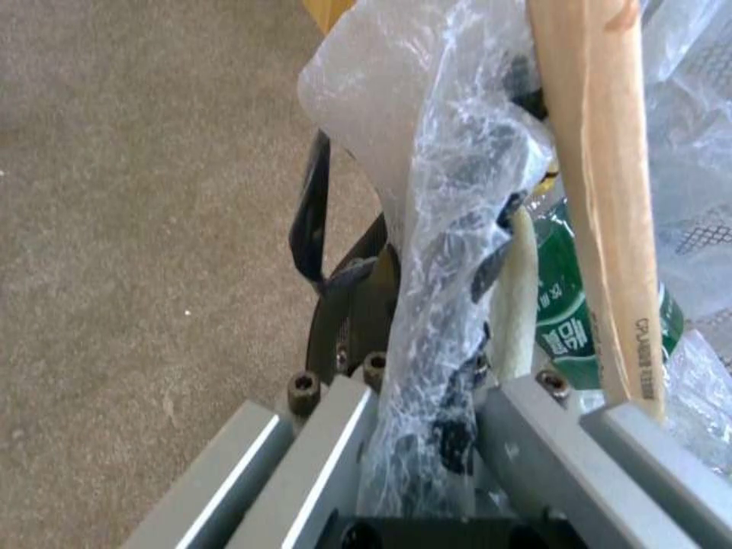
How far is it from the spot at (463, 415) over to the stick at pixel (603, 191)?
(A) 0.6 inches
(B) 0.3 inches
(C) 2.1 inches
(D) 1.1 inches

(C) 2.1 inches

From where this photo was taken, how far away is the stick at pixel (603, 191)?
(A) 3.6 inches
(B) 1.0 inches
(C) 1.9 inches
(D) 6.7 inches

(A) 3.6 inches

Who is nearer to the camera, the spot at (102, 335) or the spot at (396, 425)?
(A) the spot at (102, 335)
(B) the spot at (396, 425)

(B) the spot at (396, 425)

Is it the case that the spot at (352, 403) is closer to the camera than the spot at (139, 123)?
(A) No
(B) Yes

(B) Yes

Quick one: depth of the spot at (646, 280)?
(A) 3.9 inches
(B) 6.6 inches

(A) 3.9 inches

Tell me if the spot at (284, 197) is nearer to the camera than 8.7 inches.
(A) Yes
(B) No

(B) No

